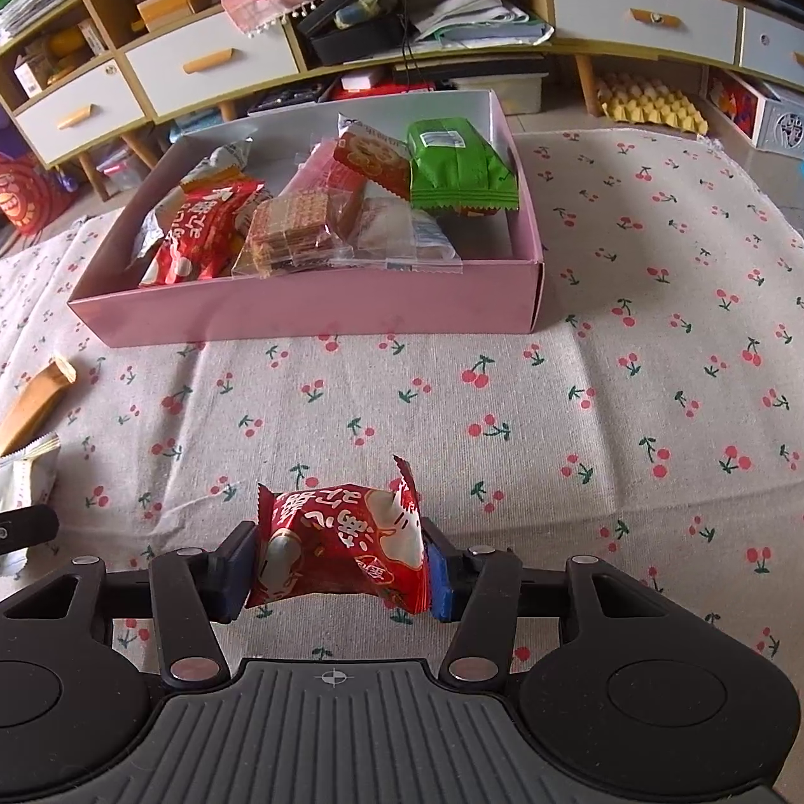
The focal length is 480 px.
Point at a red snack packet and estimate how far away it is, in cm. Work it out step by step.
Pixel: (341, 544)
Endpoints: (258, 530), (422, 537)
Apparent span = sqrt((422 - 258)^2 + (537 - 530)^2) = 164 px
Actual span ≈ 4.3 cm
Depth = focal length * actual span / apparent span = 480 * 4.3 / 164 = 12.6 cm
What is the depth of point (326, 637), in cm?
16.2
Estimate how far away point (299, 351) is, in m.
0.24
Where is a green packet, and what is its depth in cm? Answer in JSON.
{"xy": [458, 165], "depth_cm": 21.1}
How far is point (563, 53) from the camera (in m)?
0.68
